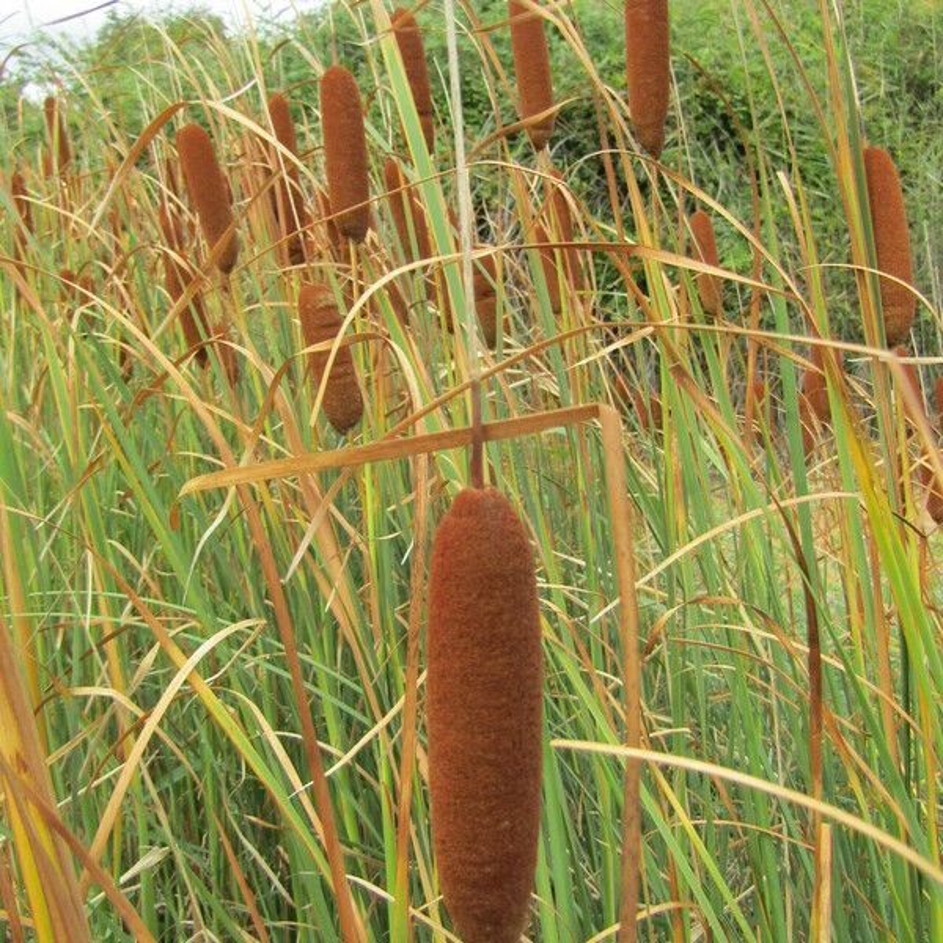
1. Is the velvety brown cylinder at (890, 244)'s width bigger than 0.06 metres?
no
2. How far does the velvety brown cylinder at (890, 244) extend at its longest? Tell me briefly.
Judging from the image, the velvety brown cylinder at (890, 244) is about 0.14 metres long.
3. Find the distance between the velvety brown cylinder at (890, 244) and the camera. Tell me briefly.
The velvety brown cylinder at (890, 244) has a depth from the camera of 1.54 metres.
